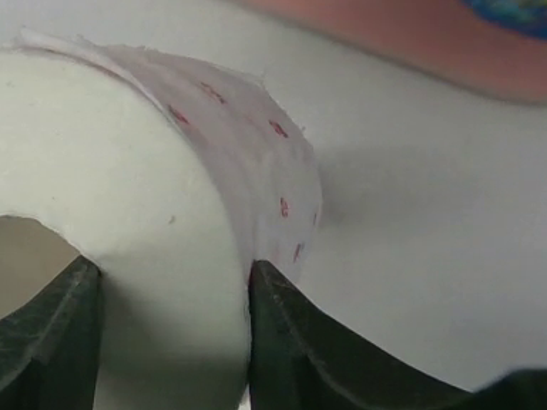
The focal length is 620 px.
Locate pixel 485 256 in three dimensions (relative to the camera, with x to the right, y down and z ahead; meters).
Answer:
(0.117, 0.029, 0.368)

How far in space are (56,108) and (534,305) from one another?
1.027 feet

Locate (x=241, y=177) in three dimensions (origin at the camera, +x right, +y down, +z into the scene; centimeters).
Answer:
(-0.8, -0.7, 14.6)

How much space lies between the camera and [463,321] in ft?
1.203

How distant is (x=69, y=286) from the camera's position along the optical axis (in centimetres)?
11.2

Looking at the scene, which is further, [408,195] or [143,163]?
[408,195]

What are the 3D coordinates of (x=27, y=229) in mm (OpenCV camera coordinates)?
(-58, 6, 139)

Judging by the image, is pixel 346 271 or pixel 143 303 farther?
pixel 346 271

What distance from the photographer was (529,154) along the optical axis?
0.368 metres

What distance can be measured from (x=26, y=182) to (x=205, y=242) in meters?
0.041

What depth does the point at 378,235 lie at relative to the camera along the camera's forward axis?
0.375 meters

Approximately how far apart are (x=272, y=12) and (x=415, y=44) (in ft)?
0.298

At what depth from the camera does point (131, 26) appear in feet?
1.312

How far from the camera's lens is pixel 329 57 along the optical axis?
1.259 ft

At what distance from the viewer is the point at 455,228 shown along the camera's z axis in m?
0.370

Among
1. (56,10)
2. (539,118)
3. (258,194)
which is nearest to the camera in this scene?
(258,194)

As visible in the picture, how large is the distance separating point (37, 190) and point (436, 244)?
283mm

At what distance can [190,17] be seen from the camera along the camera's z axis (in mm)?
395

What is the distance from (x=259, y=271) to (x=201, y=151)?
27 millimetres

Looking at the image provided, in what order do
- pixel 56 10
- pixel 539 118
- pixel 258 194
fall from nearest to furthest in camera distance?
pixel 258 194
pixel 539 118
pixel 56 10

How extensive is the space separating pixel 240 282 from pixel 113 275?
0.027m

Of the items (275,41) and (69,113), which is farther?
(275,41)

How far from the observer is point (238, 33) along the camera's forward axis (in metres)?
0.391
